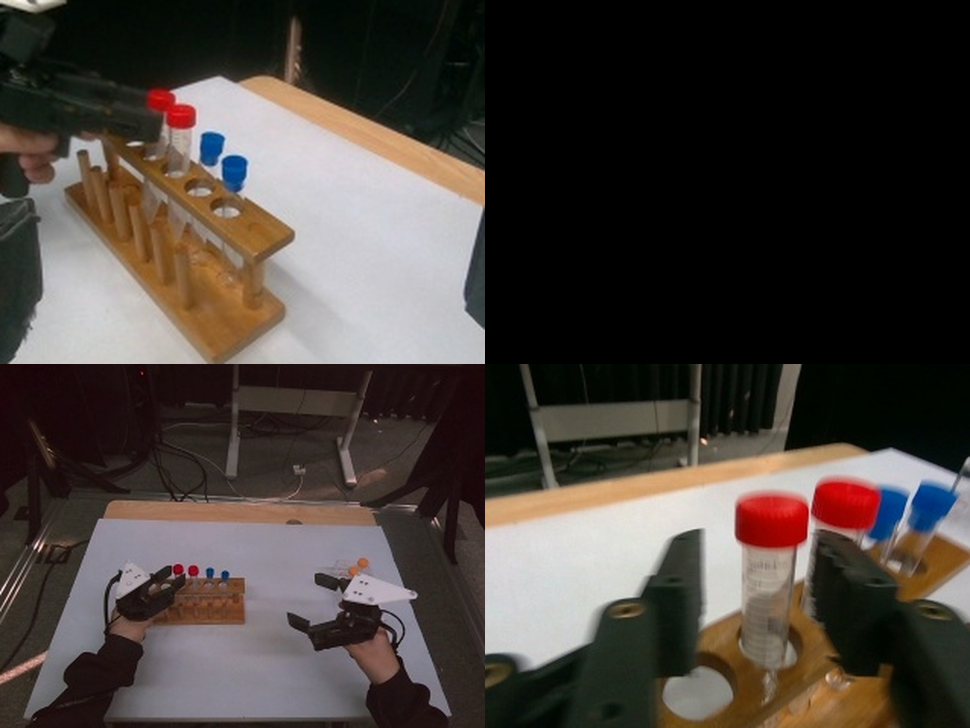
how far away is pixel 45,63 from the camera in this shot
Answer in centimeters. 32.6 cm.
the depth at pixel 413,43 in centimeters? 146.2 cm.
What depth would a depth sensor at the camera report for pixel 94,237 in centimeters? 38.8 cm.
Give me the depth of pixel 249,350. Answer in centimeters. 30.2 cm.
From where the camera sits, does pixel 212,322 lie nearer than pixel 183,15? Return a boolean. True
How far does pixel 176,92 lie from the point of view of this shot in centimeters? 65.2 cm.
